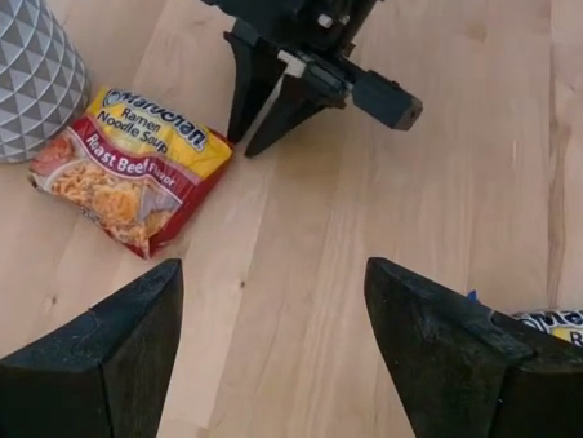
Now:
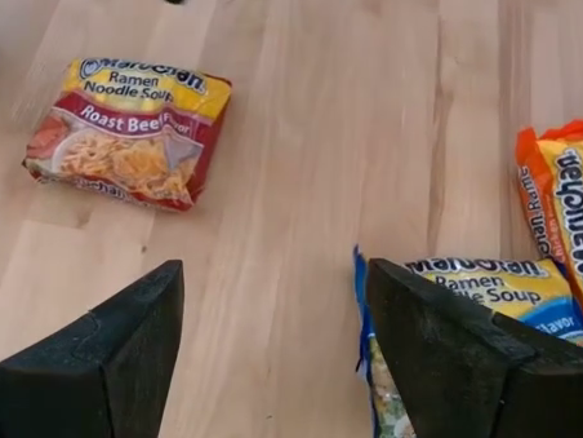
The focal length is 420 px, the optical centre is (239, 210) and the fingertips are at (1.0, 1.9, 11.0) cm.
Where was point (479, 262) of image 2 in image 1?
out of view
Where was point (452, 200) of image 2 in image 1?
[574, 242]
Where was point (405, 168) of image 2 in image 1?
[519, 206]
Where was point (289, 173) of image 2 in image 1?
[391, 209]
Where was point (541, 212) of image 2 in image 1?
out of view
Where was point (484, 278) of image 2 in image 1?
out of view
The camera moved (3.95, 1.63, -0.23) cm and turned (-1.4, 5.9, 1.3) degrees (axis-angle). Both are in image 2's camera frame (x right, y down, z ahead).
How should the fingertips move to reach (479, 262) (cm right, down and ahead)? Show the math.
Same point in image 1: out of view, so can't triangulate
Depth ≈ 24.7 cm
Right of the camera ≈ 14.3 cm
Down from the camera ≈ 3.1 cm
From the fingertips = (right, down, depth) − fingertips = (14.3, 3.1, 24.7) − (1.0, 1.9, 11.0) = (13.3, 1.2, 13.7) cm
Between the fingers? no
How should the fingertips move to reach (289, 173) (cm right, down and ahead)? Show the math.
Same point in image 1: (391, 209)
Lens distortion: small
With the camera's turn undone = (391, 209) rotated by (1.4, -5.9, -1.3) degrees = (344, 196)
Disparity in x = 344 − 289 = 55 px
Pixels from centre = 344 − 239 = 105 px
Depth = (focal length × move right − pixels from centre × move ahead) ÷ disparity = (420 × 3.95 − 105 × (-0.23)) ÷ 55 = (1659 − (-24.15)) ÷ 55 = 1683.15 ÷ 55 = 30.6 cm
Right of the camera = (x − centre x) × depth ÷ focal length = (289 − 239) × 30.6 ÷ 420 = 3.6 cm
Down from the camera = (y − centre y) × depth ÷ focal length = (173 − 210) × 30.6 ÷ 420 = -2.7 cm
From the fingertips = (right, down, depth) − fingertips = (3.6, -2.7, 30.6) − (1.0, 1.9, 11.0) = (2.6, -4.6, 19.6) cm
Between the fingers? no
